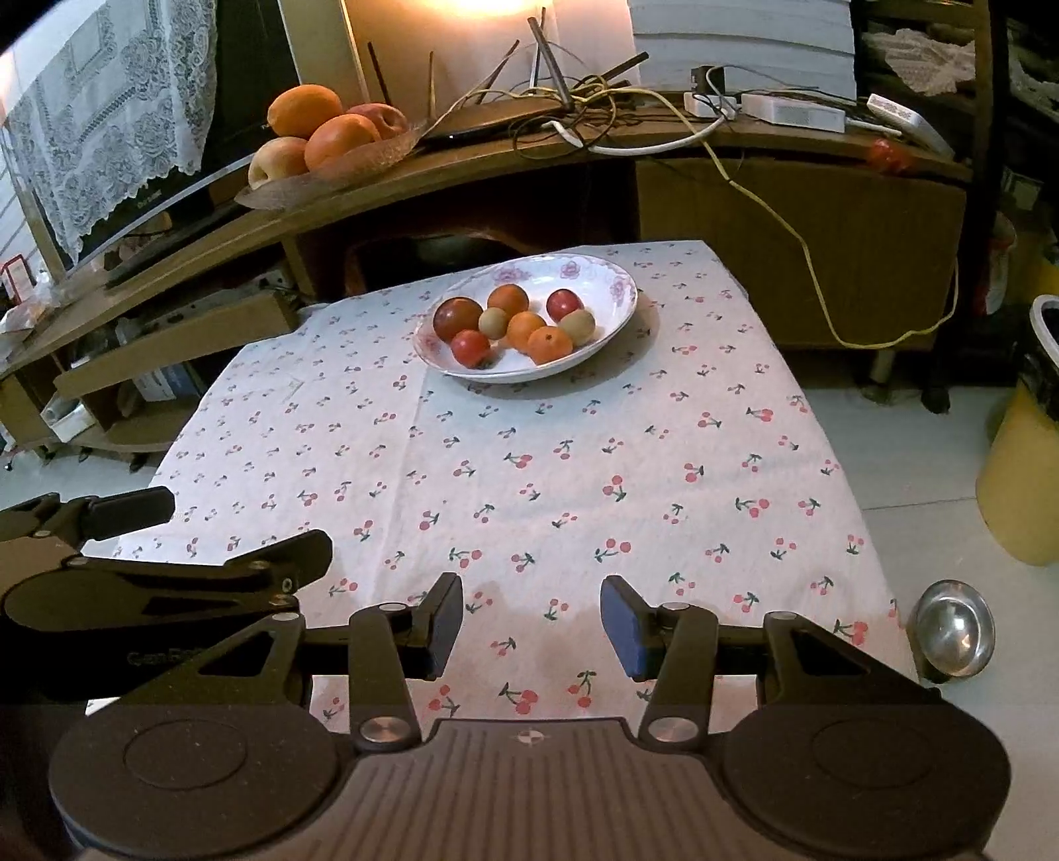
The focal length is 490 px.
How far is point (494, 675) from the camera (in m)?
0.217
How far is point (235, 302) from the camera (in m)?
0.514
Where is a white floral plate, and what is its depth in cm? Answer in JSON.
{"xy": [604, 285], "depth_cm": 39.9}
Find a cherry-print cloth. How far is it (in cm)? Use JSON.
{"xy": [678, 464], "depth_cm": 27.8}
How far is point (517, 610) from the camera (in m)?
0.238
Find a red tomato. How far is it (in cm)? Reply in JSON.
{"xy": [468, 345], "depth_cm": 35.9}
